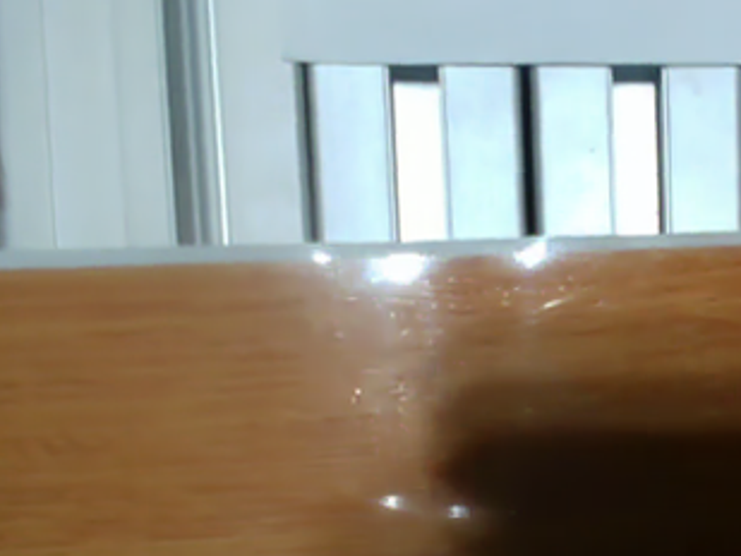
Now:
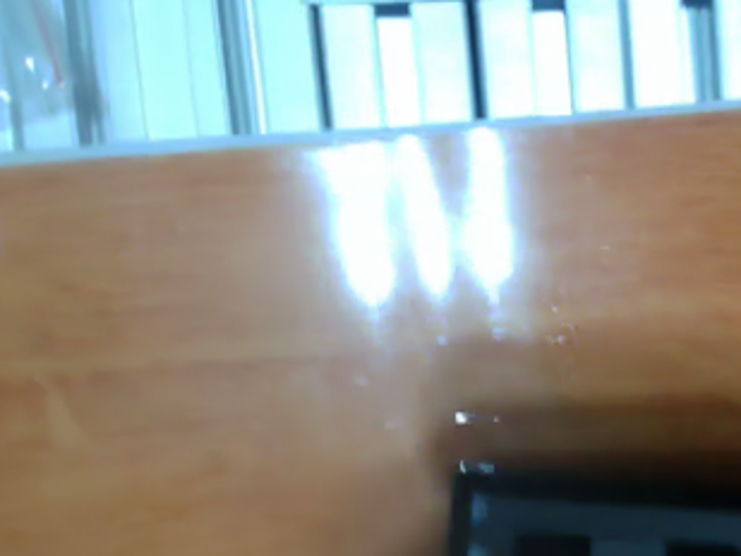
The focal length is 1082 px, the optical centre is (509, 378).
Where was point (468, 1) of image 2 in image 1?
[523, 67]
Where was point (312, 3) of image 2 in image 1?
[301, 61]
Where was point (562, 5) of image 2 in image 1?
[655, 77]
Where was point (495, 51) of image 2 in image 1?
[556, 130]
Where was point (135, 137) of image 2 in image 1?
[39, 242]
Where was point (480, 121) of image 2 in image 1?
[532, 235]
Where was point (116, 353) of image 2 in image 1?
out of view
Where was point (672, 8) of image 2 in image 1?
out of view
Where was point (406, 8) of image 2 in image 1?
[434, 72]
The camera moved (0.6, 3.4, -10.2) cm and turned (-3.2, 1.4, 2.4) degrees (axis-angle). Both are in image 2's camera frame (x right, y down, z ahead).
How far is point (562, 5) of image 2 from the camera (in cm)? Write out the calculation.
Match in image 1: (655, 77)
Lens distortion: small
Without the rotation = (655, 77) rotated by (3.2, -1.4, -2.4) degrees = (616, 6)
Shift in x = 616 − 562 = 54 px
Pixels from centre = 616 − 509 = 107 px
Depth = (focal length × move right − pixels from centre × move ahead) ÷ shift = (1082 × 0.6 − 107 × (-10.2)) ÷ 54 = (649.2 − (-1091.4)) ÷ 54 = 1740.6 ÷ 54 = 32.2 cm
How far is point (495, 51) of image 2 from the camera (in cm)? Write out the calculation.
Match in image 1: (556, 130)
Lens distortion: small
Without the rotation = (556, 130) rotated by (3.2, -1.4, -2.4) degrees = (518, 64)
Shift in x = 518 − 495 = 23 px
Pixels from centre = 518 − 509 = 9 px
Depth = (focal length × move right − pixels from centre × move ahead) ÷ shift = (1082 × 0.6 − 9 × (-10.2)) ÷ 23 = (649.2 − (-91.8)) ÷ 23 = 741 ÷ 23 = 32.2 cm
